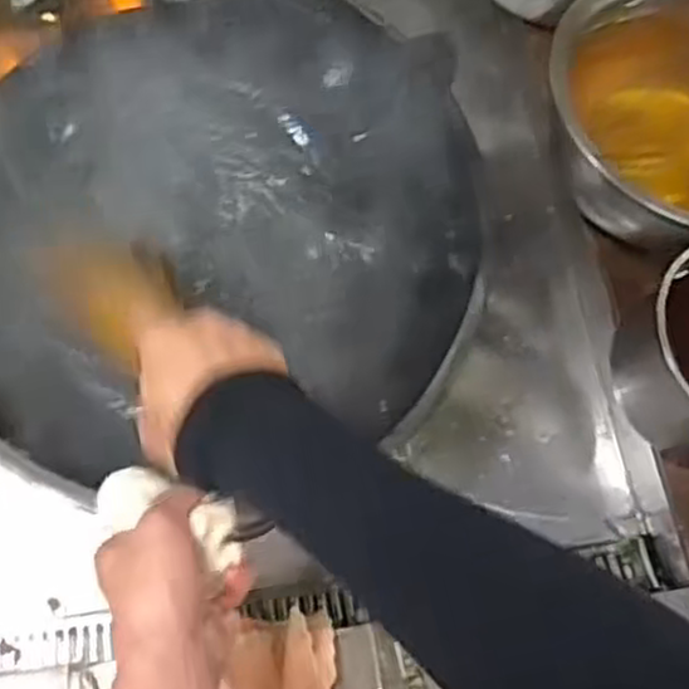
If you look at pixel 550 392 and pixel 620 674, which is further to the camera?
pixel 550 392

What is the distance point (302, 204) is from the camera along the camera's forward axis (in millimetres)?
792

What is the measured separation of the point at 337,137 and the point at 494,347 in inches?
9.82

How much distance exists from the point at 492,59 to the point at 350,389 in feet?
1.549

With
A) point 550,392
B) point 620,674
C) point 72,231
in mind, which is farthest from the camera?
point 550,392

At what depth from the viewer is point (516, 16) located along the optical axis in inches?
37.05

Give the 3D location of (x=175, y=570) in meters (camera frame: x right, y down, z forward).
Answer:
(-0.094, 0.125, 0.509)

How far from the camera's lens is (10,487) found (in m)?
0.779

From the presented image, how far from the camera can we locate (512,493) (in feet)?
2.699

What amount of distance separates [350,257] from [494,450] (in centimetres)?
21.8

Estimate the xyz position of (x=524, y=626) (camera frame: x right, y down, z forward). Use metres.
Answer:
(0.082, 0.128, 0.435)

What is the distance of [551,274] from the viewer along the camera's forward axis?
2.907 feet

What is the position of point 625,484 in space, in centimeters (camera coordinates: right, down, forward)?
(24.9, 12.3, 83.9)

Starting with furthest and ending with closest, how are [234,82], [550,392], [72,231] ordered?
[550,392] → [234,82] → [72,231]

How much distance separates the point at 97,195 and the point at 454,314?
0.330m

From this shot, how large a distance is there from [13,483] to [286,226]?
1.071 feet

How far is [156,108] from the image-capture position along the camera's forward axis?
0.769 m

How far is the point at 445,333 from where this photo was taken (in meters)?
0.675

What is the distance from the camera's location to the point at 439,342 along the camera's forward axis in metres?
0.671

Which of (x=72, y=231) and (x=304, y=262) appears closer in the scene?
(x=72, y=231)

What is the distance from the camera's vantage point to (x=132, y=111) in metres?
0.766

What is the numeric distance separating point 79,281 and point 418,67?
35.6cm

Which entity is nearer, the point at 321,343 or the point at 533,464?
the point at 321,343
